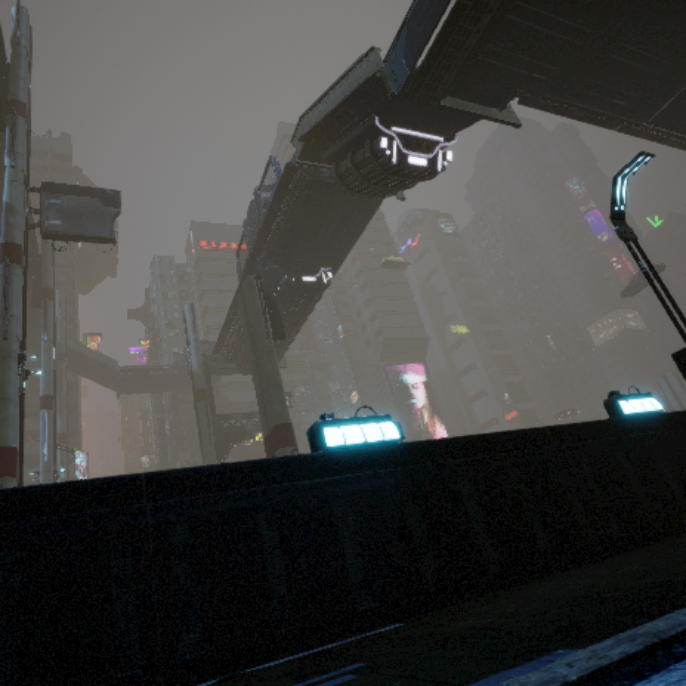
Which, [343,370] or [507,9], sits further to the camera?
[343,370]

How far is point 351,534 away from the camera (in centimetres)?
519

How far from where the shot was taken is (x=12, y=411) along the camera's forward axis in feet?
52.6

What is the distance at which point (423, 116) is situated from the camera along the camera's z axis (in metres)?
18.2

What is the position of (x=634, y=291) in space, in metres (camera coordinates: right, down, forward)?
(29.07, -4.88, 50.38)

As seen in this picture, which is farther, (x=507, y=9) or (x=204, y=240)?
(x=204, y=240)

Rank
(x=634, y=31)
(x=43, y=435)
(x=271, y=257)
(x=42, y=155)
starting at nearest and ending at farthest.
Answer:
(x=634, y=31) < (x=271, y=257) < (x=43, y=435) < (x=42, y=155)

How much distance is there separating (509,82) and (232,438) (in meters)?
28.9

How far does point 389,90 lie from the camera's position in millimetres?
15553

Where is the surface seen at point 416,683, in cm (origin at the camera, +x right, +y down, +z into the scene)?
(37, 178, 237)

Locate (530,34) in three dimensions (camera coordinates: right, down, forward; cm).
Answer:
(560, -930, 1558)

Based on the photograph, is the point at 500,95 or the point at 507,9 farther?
the point at 500,95

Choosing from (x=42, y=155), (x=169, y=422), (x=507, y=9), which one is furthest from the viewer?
(x=42, y=155)

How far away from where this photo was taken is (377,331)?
77.9 meters

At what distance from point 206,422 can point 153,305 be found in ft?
139

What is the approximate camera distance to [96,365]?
51.2m

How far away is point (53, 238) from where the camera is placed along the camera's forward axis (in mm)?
22081

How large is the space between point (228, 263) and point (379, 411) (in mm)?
33257

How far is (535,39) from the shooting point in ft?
51.7

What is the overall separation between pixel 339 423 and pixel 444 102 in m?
14.1

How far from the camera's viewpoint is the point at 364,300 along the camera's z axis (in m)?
81.1

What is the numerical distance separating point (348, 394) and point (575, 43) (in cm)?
5981

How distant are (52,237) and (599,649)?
84.3ft
